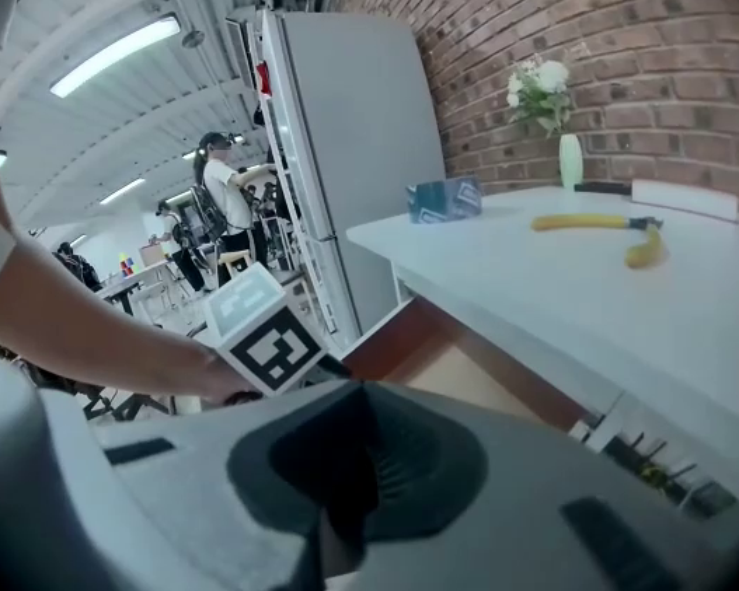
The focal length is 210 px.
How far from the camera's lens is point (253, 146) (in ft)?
11.138

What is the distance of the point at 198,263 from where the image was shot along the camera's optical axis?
2.950 meters

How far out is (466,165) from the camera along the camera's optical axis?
2.283 feet

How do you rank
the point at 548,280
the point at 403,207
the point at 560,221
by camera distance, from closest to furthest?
the point at 548,280 → the point at 560,221 → the point at 403,207

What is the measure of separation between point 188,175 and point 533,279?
4997 mm

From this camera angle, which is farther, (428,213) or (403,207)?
(403,207)

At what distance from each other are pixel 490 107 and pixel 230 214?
1.580 meters

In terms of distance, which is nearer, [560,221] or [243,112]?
[560,221]

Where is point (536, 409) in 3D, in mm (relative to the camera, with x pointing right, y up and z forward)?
(200, -142, 203)

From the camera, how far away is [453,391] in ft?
0.973

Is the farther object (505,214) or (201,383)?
(505,214)

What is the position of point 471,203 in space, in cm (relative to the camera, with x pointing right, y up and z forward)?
(11.1, 9.8, 20.2)

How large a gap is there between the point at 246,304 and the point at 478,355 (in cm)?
30.5

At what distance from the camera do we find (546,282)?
0.075m

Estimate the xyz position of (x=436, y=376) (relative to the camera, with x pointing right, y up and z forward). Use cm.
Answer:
(11.0, -13.4, 33.2)

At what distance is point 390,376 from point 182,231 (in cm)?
388.4

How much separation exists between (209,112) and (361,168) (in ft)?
12.118

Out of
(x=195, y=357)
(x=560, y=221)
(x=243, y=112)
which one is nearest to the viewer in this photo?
(x=560, y=221)

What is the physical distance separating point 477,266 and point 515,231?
6.7 centimetres

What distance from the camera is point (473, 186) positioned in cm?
19.7

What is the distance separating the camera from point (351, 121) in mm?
543

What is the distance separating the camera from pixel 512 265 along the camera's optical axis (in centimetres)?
9.7

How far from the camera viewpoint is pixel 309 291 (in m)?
1.396
